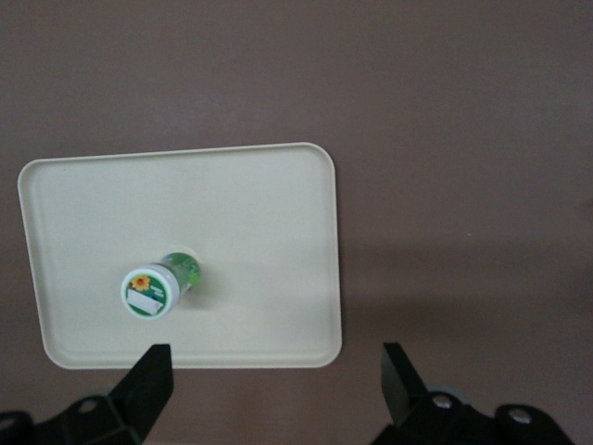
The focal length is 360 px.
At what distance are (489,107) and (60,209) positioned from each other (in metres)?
0.518

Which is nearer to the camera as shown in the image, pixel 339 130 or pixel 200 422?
pixel 339 130

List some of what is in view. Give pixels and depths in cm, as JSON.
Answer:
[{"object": "tray", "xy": [260, 213], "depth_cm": 42.1}]

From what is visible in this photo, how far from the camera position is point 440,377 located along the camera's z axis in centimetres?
43.3

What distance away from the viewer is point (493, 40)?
1.237 feet

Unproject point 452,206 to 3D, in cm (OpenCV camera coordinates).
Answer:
(17.2, -1.9, 40.4)

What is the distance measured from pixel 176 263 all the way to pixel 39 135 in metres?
0.235

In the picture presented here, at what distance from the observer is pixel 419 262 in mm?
416

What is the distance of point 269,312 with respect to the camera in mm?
436

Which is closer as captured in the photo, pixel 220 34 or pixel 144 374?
pixel 144 374

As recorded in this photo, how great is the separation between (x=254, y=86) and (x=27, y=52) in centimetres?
27.4

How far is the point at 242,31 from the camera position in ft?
1.298

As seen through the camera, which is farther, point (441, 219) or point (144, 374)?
point (441, 219)

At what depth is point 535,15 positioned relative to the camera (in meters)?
0.371

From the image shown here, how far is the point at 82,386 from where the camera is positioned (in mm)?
471

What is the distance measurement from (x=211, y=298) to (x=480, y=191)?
33.9 cm

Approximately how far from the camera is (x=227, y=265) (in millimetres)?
433

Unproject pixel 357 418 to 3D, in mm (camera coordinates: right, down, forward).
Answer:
(71, 247, 448)
